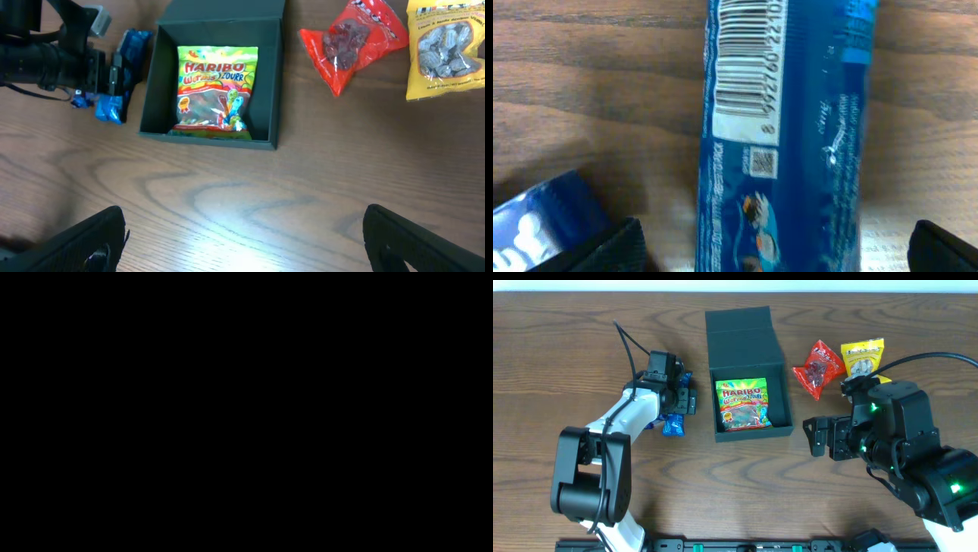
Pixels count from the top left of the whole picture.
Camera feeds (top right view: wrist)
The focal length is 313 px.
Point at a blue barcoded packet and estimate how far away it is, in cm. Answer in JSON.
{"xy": [786, 127], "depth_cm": 6.3}
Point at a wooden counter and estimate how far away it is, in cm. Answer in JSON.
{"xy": [579, 69], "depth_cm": 10.2}
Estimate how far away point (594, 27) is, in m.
0.101
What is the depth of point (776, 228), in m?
0.066
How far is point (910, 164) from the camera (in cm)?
11.1
